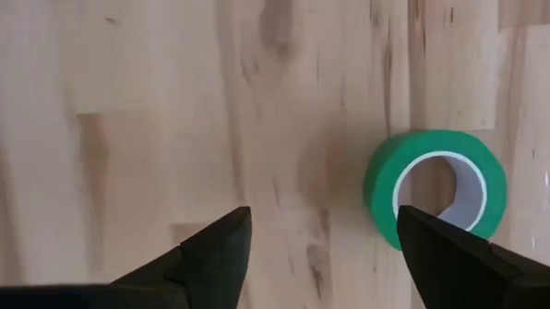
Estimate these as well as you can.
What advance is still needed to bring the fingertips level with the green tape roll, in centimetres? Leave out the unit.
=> 2.6
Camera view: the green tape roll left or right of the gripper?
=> right
